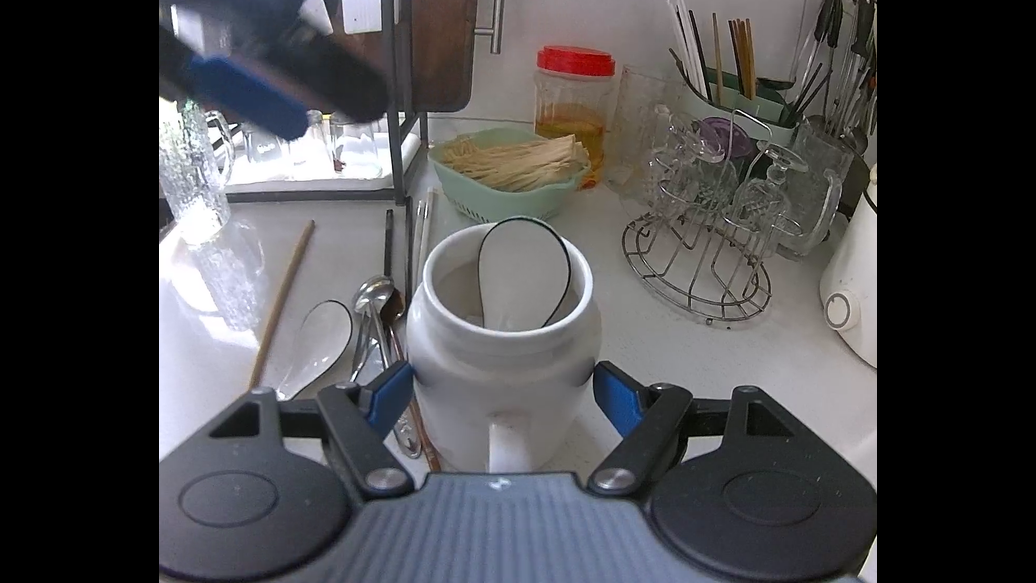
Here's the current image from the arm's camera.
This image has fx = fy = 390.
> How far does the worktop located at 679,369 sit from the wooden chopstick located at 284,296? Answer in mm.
approx 339 mm
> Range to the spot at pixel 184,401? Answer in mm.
Looks like 207 mm.
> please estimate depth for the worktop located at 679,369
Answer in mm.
281 mm from the camera.
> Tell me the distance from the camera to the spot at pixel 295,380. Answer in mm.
It's about 242 mm away.
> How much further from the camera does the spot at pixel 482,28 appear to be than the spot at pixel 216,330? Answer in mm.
By about 118 mm.
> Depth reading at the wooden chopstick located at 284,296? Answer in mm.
About 300 mm.
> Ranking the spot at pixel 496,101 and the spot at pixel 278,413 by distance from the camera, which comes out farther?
The spot at pixel 496,101, by depth.
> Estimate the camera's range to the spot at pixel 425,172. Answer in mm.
Around 473 mm.
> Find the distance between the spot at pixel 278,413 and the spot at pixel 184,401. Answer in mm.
252 mm or so.
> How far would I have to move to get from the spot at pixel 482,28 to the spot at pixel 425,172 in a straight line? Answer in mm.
My estimate is 200 mm.
